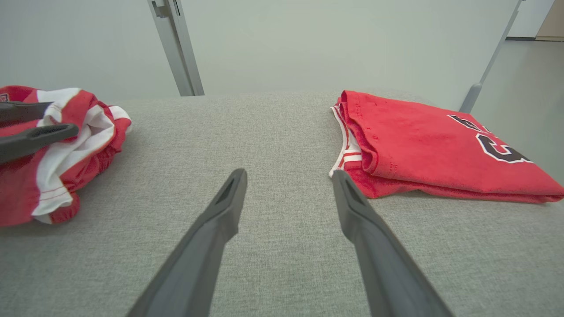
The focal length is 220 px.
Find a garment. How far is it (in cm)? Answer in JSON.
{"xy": [44, 176], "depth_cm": 15.4}
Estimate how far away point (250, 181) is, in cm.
21.3
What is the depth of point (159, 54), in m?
0.615
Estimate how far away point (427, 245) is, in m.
0.165
